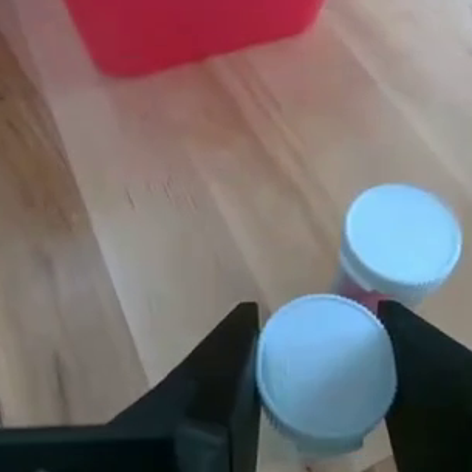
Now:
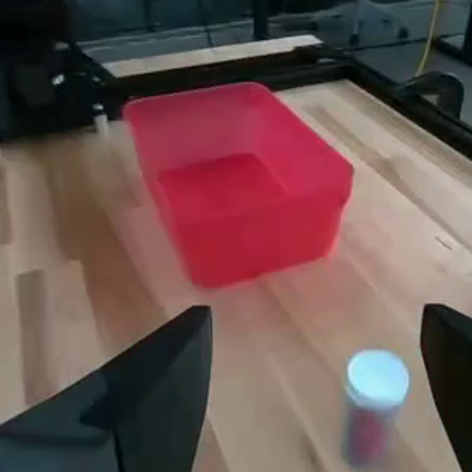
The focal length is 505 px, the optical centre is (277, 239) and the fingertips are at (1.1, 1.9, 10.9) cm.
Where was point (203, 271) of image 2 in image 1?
[113, 50]
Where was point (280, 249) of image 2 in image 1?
[236, 16]
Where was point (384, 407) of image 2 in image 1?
[408, 294]
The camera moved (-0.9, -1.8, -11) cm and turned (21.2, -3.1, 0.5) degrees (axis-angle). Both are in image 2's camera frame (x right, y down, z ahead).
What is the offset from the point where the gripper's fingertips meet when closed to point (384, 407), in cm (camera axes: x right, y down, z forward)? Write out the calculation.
Match in image 1: (408, 294)
Lens distortion: small
With the camera's turn undone = (408, 294) rotated by (-21.2, 3.1, -0.5) degrees = (457, 502)
Shift in y = 502 - 407 = 95 px
Pixels from centre = 502 - 239 = 263 px
Depth = (focal length * move down - pixels from centre * move ahead) / shift = (505 * (-1.8) - 263 * (-11)) / 95 = (-909 - (-2893)) / 95 = 1984 / 95 = 20.9 cm
Right of the camera = (x - centre x) * depth / focal length = (384 - 277) * 20.9 / 505 = 4.4 cm
Down from the camera = (y - centre y) * depth / focal length = (407 - 239) * 20.9 / 505 = 7.0 cm
From the fingertips = (right, down, depth) - fingertips = (4.4, 7.0, 20.9) - (1.1, 1.9, 10.9) = (3.3, 5.1, 10.0) cm
If I closed now, would that point be between the fingertips? no
